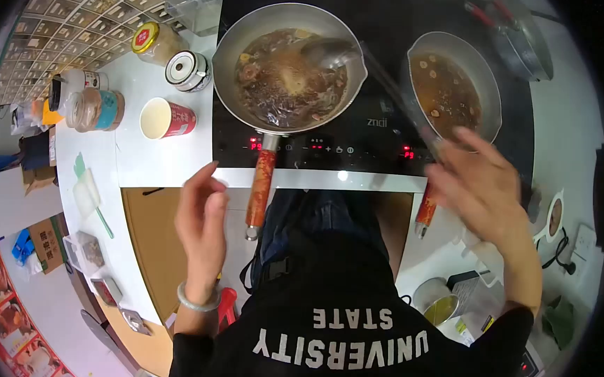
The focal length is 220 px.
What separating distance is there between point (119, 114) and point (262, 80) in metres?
0.48

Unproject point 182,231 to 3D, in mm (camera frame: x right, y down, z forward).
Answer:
(-134, 48, 211)

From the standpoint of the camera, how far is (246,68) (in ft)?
1.09

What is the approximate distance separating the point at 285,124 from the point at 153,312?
0.86 meters

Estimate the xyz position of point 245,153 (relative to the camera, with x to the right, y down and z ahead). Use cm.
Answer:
(-10.3, -6.5, 38.6)

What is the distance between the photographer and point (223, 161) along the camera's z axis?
39.2 centimetres

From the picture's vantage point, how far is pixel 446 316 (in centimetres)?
46.3

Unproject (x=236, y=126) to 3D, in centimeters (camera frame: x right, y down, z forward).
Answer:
(-11.9, -11.5, 37.2)

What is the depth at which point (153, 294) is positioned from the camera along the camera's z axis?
0.61 metres

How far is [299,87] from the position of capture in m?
0.34

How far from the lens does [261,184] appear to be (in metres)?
0.29

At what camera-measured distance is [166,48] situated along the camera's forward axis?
330 mm

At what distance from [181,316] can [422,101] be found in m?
0.57

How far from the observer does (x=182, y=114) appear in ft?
1.24

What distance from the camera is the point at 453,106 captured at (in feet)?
1.08

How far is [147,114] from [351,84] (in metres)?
0.39
